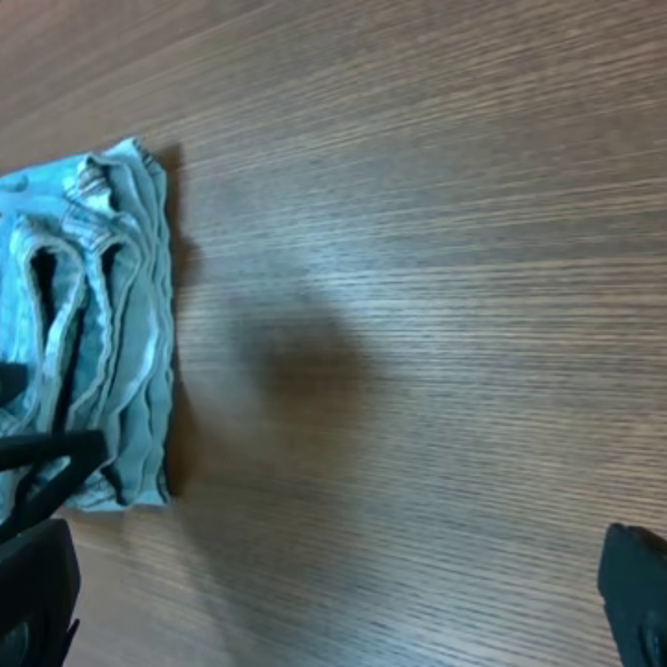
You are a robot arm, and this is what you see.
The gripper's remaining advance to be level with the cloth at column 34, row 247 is 22 cm.
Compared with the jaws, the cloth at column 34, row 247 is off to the left.
